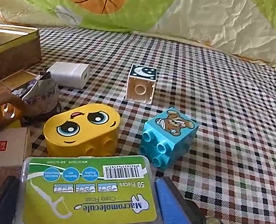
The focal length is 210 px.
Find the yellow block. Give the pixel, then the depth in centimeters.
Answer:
(81,128), 14.8 centimeters

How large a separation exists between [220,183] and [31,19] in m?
0.536

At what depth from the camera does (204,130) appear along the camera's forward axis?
22.3 centimetres

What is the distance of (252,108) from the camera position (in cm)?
28.4

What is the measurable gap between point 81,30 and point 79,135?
1.286ft

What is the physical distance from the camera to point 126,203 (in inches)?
3.98

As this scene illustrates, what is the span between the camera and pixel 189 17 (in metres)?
0.412

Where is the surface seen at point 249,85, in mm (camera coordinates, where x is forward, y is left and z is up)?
(344, -208, 49)

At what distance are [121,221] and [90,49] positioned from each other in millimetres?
332

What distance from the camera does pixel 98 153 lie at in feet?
0.494

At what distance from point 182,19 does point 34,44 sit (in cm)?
30.4

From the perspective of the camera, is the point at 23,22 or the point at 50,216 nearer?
the point at 50,216

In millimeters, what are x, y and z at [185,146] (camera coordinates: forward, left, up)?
(176, -41, -29)

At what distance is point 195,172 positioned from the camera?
0.567 feet

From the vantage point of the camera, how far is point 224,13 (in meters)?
0.396

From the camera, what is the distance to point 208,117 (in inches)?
9.62

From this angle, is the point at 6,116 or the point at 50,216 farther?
the point at 6,116

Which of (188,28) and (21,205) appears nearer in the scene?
(21,205)

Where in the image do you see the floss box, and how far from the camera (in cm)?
[88, 195], 10.0 cm
